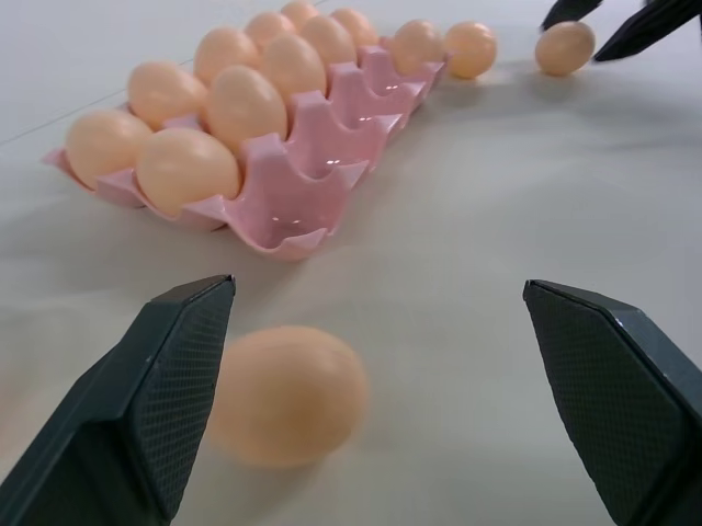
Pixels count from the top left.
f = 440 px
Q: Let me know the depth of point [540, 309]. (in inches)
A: ~3.9 inches.
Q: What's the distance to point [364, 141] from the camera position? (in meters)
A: ~0.227 meters.
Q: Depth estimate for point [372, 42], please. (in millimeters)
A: ~293 millimeters.
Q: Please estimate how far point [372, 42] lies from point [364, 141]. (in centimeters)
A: ~11.0 centimeters.
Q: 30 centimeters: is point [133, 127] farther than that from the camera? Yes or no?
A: No.
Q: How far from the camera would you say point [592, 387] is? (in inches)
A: ~2.9 inches.
